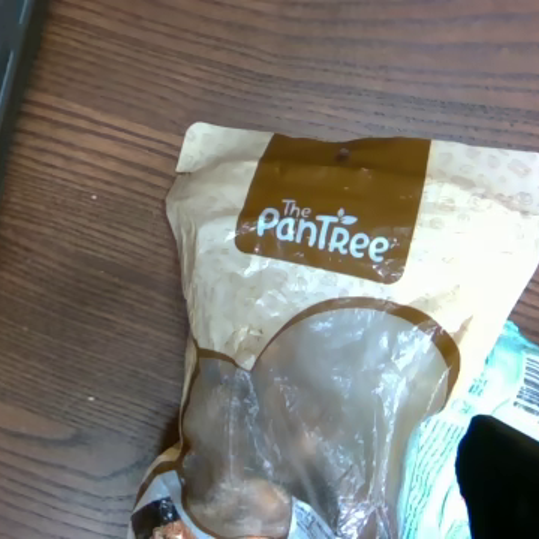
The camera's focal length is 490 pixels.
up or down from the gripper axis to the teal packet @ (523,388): down
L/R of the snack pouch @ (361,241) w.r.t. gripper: right
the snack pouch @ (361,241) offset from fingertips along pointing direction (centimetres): 11
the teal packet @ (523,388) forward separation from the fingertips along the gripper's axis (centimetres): 10
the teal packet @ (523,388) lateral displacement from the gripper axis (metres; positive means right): +0.15
